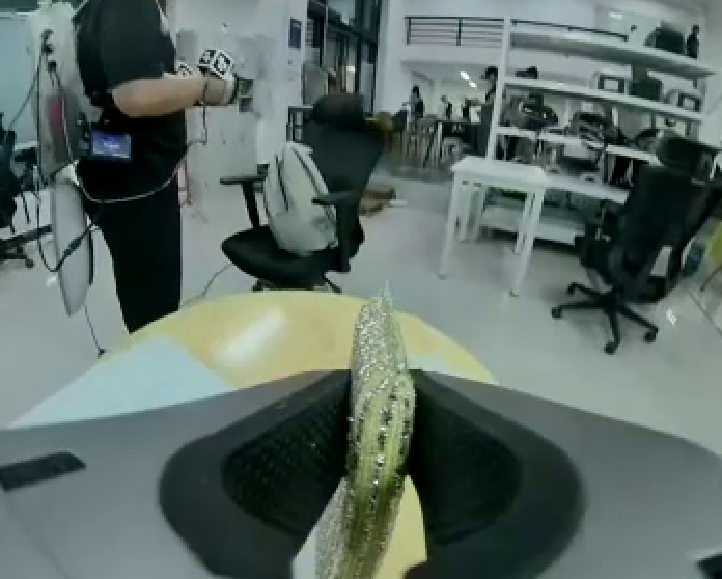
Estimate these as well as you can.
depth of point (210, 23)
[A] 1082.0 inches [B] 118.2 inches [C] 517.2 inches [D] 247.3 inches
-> B
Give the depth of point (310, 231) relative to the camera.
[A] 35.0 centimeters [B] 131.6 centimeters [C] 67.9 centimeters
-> B
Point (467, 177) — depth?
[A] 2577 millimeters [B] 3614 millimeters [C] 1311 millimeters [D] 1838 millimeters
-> D
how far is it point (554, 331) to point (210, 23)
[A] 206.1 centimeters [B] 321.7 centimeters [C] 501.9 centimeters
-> C
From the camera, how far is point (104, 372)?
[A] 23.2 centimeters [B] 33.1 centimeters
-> B
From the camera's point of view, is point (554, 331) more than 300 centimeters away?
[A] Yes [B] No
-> B
